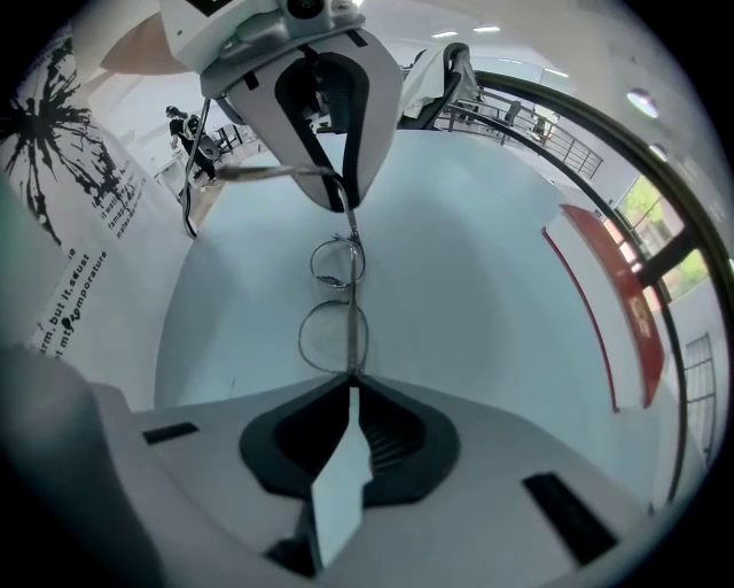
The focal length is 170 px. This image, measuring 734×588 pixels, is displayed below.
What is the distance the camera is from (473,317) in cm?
13.3

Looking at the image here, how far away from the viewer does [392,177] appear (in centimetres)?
24.5

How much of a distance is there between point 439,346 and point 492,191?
0.283 metres

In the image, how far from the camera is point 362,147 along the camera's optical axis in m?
0.072

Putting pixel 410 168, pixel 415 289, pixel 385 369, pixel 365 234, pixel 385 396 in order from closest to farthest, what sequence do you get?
pixel 385 396 → pixel 385 369 → pixel 415 289 → pixel 365 234 → pixel 410 168

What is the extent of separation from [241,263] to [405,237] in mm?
197

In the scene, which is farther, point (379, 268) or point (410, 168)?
point (410, 168)

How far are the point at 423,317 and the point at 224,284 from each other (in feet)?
0.719

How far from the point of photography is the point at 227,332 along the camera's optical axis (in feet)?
0.475

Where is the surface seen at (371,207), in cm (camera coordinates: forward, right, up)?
(21.0, 1.5, 11.1)

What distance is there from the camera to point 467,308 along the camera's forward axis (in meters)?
0.138

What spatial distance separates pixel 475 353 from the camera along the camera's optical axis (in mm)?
120

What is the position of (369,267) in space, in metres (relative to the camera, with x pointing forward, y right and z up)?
(0.166, 0.010, 0.026)

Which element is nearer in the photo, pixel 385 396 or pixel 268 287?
pixel 385 396

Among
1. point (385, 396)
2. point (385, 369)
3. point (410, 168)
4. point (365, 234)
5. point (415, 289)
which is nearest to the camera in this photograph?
point (385, 396)

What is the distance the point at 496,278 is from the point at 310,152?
189 mm

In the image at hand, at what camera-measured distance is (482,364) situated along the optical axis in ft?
0.377

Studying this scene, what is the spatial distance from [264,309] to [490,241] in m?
0.258

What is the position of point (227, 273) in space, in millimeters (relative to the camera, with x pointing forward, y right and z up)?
(182, -161, 24)

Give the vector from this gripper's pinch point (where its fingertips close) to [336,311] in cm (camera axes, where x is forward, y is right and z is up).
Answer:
(4.4, -1.3, 3.7)

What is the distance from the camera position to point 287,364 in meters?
0.129

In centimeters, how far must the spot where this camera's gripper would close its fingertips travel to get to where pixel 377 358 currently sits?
2.9

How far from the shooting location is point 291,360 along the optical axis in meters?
0.131

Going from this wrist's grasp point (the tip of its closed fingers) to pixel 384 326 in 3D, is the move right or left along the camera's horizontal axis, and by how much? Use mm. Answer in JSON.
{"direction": "right", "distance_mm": 28}

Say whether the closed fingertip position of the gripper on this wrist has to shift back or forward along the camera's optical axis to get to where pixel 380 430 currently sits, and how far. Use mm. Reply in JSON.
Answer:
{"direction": "back", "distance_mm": 28}

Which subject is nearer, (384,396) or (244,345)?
(384,396)

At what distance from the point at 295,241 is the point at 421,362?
182mm
